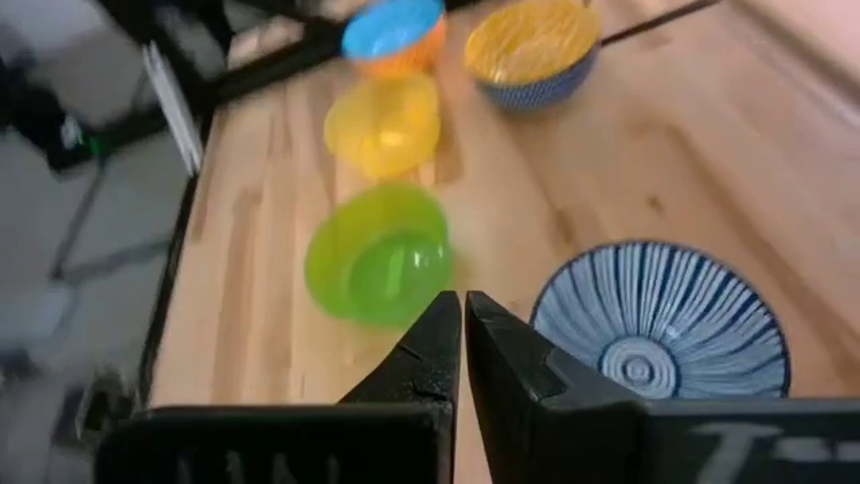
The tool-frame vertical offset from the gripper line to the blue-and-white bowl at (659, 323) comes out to 3.3 in down.
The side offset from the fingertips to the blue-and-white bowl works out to 5.1 in to the right.
